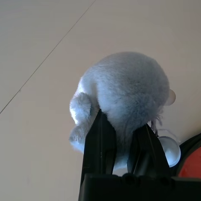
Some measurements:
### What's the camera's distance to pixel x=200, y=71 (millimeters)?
around 204 mm

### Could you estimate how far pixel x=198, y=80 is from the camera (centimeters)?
around 19.9 cm

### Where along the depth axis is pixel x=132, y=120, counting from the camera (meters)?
around 0.101 m

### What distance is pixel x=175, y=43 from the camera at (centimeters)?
around 23.9 cm

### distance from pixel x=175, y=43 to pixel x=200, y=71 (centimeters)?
around 6.1 cm

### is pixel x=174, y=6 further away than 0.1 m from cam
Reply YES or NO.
YES

